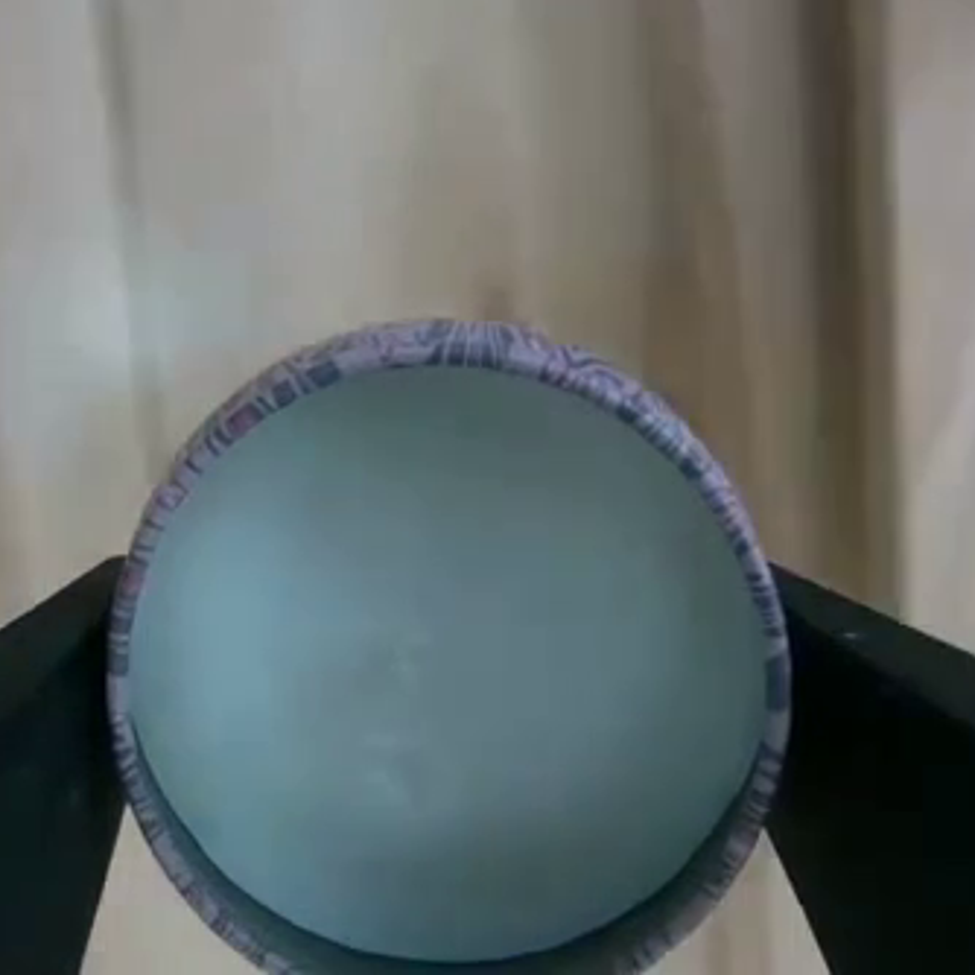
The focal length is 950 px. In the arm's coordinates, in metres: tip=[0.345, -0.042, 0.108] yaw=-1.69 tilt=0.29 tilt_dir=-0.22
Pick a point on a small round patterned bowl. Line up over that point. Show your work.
Small round patterned bowl: pixel (451, 658)
Where the gripper would land: (450, 611)
Error right in the picture ~ -0.003 m
Error up in the picture ~ 0.001 m
Picture right, in the arm's axes = (cos(yaw), sin(yaw)) = (cos(-1.69), sin(-1.69)) = (-0.119, -0.993)
Picture up, in the arm's axes = (-sin(yaw), cos(yaw)) = (0.993, -0.119)
Move = error right * picture right + error up * picture up = -0.003 * (-0.119, -0.993) + 0.001 * (0.993, -0.119) = (0.001, 0.003) m
New position = tip + move = (0.345, -0.042) + (0.001, 0.003) = (0.346, -0.039) m
Distance to move = sqrt(0.001**2 + 0.003**2) = 0.003 m
Lined up to begin with (within 0.02 m)? 0.003 < 0.02, so yes
